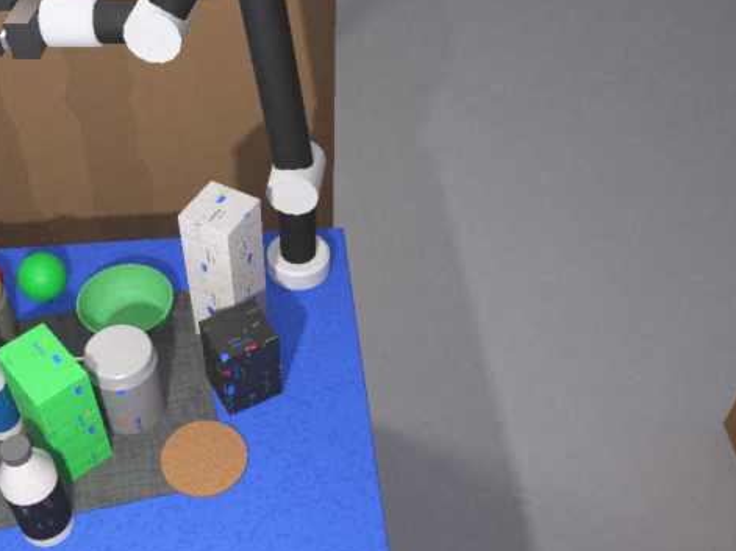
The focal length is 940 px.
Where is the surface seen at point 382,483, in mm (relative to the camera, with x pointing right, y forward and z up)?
(26, 2007, -441)

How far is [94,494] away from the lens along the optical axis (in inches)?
40.75

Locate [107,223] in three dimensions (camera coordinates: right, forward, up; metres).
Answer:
(-0.461, 1.611, 0.092)

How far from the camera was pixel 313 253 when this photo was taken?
1243 millimetres

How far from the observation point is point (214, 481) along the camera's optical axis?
105.0 centimetres

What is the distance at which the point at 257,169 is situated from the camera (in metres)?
1.563

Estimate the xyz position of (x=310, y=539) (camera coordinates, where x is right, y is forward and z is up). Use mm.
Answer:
(-64, 1016, -287)

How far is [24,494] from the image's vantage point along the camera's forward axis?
908mm

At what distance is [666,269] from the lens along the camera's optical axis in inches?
96.79

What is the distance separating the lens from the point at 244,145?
59.94 inches

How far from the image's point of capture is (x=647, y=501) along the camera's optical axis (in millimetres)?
2012

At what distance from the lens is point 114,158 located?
4.940 ft
